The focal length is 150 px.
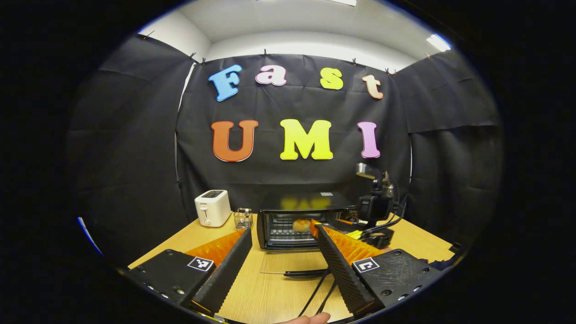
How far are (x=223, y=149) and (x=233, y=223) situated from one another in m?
0.53

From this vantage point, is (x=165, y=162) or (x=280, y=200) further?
(x=165, y=162)

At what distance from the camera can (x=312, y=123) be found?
928mm

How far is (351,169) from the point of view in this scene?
2.959 feet

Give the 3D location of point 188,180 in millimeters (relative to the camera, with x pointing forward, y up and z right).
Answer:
(856, -139, -702)

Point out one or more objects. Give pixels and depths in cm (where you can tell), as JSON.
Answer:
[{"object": "black electric oven", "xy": [305, 202], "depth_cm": 50.5}, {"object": "white toaster", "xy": [212, 208], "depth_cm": 56.4}, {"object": "small wire holder", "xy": [243, 218]}, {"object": "round golden bun", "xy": [301, 225], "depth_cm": 49.9}]

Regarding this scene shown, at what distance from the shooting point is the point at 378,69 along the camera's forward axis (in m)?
0.90

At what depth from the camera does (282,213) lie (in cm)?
42.1

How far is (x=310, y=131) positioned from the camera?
912mm

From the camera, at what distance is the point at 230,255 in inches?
3.12

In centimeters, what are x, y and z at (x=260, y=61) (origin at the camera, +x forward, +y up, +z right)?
(91.9, 93.7, -22.7)

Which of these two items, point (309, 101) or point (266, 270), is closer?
point (266, 270)

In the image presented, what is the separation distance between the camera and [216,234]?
51.1cm

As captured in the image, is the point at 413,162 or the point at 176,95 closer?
the point at 176,95

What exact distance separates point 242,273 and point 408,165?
4.220 feet

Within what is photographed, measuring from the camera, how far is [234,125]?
901mm

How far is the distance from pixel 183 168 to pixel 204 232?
573mm

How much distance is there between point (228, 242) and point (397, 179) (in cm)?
119.5
